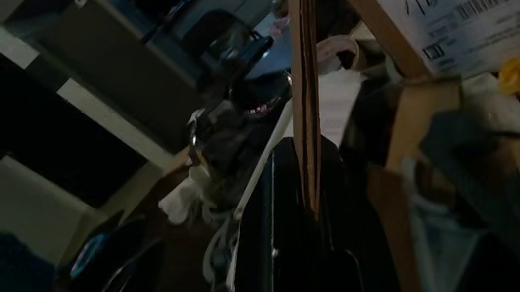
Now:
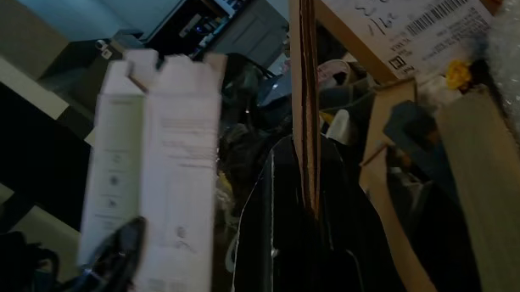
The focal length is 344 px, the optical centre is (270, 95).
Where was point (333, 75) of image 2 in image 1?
[337, 53]
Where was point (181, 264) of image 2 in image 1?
out of view
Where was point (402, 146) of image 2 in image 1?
[448, 175]
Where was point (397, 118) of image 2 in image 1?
[439, 132]
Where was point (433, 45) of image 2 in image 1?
[488, 34]
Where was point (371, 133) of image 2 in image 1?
[395, 143]
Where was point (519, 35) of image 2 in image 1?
out of view
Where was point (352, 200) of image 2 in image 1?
on the gripper
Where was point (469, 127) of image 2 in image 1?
out of view
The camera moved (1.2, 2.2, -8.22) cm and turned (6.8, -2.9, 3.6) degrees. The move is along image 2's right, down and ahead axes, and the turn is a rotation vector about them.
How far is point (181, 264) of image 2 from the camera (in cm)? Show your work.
Same point in image 1: out of view, so can't triangulate
Depth ~ 20.2 cm
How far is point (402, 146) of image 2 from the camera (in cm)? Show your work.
Same point in image 1: (448, 175)
Lens distortion: small
Corrected for the turn = (448, 175) rotated by (-6.8, 2.9, -3.6) degrees = (484, 210)
Shift in x = 484 - 402 = 82 px
Pixels from centre = 484 - 270 = 214 px
Depth = (focal length * move right - pixels from centre * move ahead) / shift = (344 * 1.2 - 214 * (-8.22)) / 82 = (412.8 - (-1759.08)) / 82 = 2171.88 / 82 = 26.5 cm
